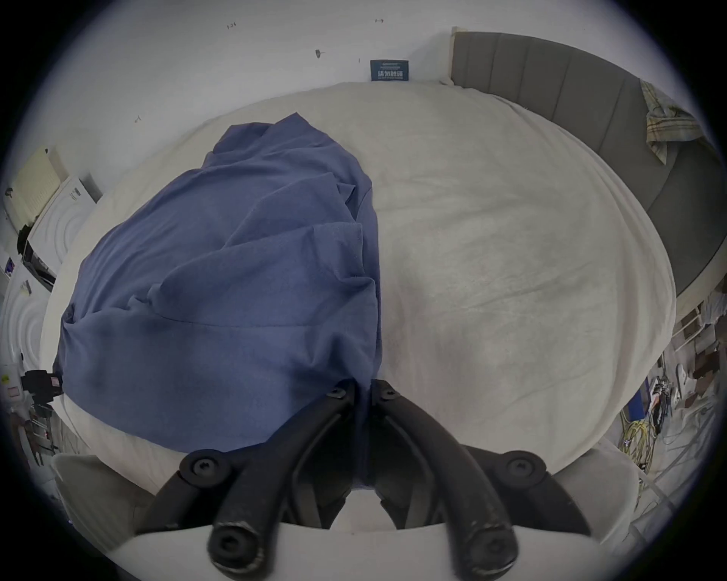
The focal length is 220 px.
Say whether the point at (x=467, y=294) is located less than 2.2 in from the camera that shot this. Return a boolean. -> False
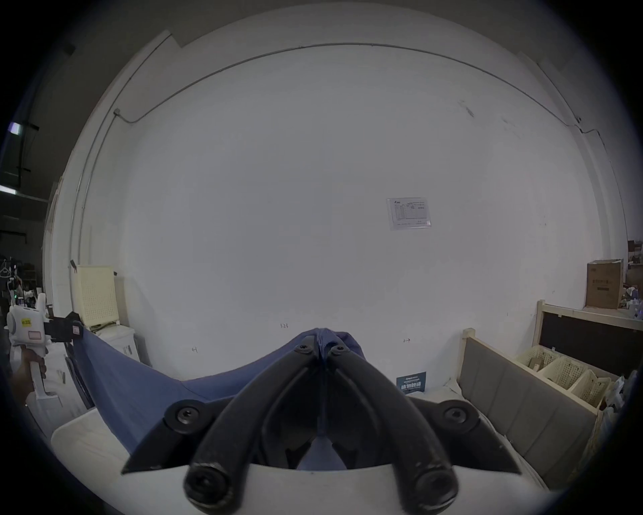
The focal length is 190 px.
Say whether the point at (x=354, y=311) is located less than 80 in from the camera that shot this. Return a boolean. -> True
